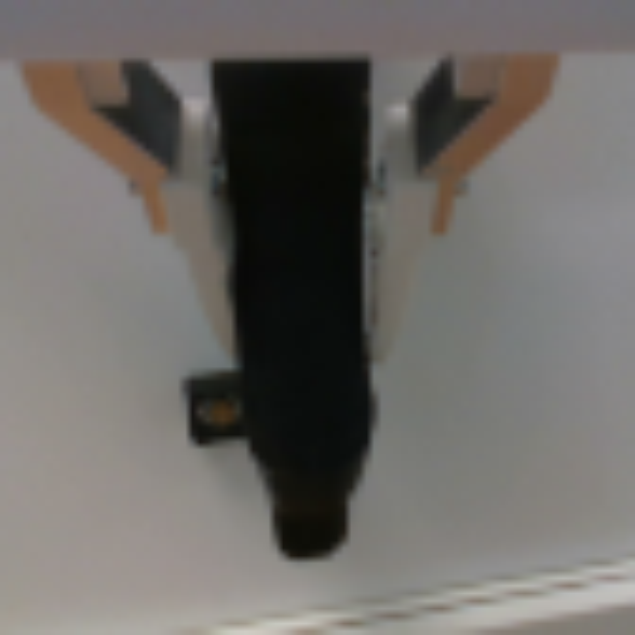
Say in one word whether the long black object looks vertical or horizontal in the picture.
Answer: Vertical
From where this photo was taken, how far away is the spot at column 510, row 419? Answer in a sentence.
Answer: Measured from the camera, the spot at column 510, row 419 is 28 cm away.
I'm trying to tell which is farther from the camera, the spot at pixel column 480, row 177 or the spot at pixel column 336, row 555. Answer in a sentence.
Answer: For the spot at pixel column 480, row 177 versus the spot at pixel column 336, row 555, the deeper object is the spot at pixel column 336, row 555.
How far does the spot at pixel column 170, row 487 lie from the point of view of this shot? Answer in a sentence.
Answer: From the viewpoint of this photo, the spot at pixel column 170, row 487 is 25 cm away.
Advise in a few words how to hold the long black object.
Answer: Grip it firmly from both sides.
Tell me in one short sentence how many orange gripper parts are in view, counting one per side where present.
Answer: There are two orange gripper parts.
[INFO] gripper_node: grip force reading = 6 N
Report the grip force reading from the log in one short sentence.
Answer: The grip force reading is 6 N.
